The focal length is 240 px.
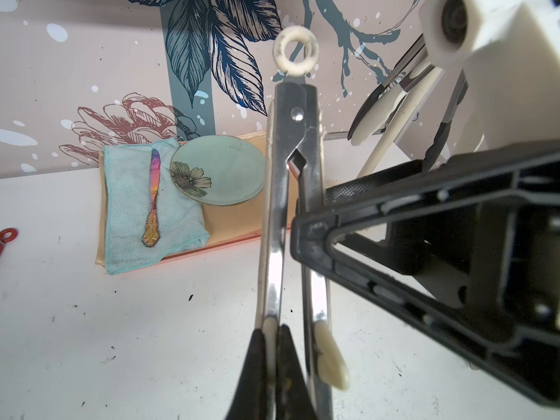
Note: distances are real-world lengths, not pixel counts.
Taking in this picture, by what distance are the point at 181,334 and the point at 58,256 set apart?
21.9cm

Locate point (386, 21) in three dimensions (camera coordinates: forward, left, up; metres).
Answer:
(0.556, -0.245, 0.408)

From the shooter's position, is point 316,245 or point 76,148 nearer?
point 316,245

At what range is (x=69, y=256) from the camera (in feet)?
1.099

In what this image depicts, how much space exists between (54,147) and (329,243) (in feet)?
1.907

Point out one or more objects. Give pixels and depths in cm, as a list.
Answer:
- tray [231, 225]: 41.8 cm

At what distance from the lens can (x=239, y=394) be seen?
0.065 m

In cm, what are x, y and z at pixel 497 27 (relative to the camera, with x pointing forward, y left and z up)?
(8.9, -7.8, 6.1)

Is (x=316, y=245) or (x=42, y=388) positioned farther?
(x=42, y=388)

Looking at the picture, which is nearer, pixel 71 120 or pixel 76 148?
pixel 71 120

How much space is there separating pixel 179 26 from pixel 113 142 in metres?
0.251

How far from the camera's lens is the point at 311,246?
82mm

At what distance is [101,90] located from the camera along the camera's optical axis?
401 millimetres

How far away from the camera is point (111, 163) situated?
42.0cm

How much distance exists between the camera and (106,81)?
0.397 metres

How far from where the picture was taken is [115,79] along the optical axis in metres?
0.402

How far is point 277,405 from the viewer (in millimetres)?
62

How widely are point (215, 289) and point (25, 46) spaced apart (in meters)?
0.445
